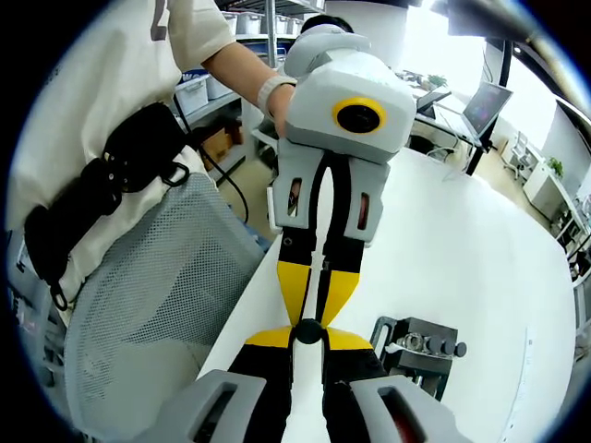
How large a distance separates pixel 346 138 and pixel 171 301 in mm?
260

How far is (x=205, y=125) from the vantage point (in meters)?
1.264

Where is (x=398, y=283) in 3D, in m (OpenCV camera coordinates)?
(0.141, 0.075, 0.260)

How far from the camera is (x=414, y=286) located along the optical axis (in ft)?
0.840

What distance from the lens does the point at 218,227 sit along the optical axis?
240mm

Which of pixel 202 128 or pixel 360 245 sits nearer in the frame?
pixel 360 245

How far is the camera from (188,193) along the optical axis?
0.196 m

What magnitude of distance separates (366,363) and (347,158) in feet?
0.414

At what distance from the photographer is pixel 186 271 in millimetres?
215

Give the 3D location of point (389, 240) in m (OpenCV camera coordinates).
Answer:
(0.143, 0.011, 0.307)

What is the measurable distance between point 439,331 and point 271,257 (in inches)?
10.17

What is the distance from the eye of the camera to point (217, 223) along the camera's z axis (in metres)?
0.238

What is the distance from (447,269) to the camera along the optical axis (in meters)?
0.269

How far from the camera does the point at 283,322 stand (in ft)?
0.766

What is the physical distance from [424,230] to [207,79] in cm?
157.9

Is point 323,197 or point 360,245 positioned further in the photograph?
point 323,197

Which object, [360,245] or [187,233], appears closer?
[360,245]
